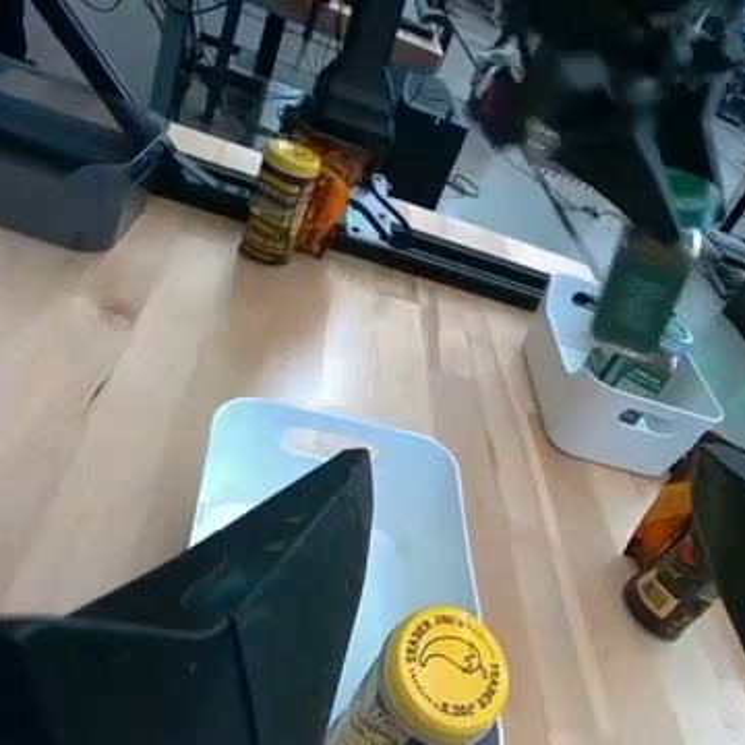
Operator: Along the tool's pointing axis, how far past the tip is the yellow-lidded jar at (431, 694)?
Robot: 8.8 cm
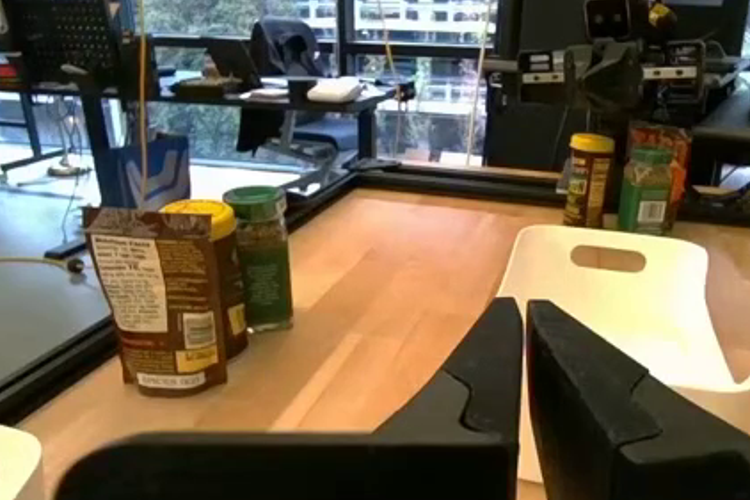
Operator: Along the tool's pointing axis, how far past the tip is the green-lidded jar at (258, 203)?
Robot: 29.5 cm
